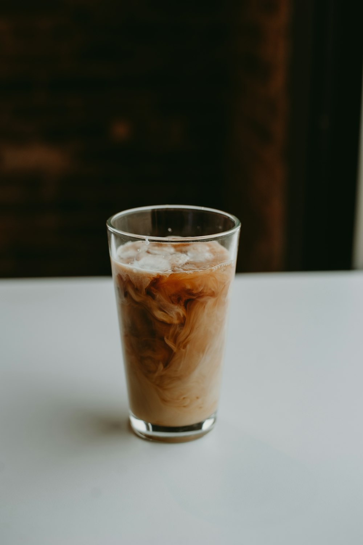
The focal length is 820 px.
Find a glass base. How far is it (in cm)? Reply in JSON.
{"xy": [171, 431], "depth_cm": 55.9}
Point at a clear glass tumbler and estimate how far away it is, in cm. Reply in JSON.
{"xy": [172, 313], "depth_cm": 52.2}
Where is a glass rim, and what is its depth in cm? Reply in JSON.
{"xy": [172, 238], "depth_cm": 50.2}
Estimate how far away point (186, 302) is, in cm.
52.2
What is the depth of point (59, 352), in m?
0.675
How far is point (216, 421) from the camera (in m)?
0.584
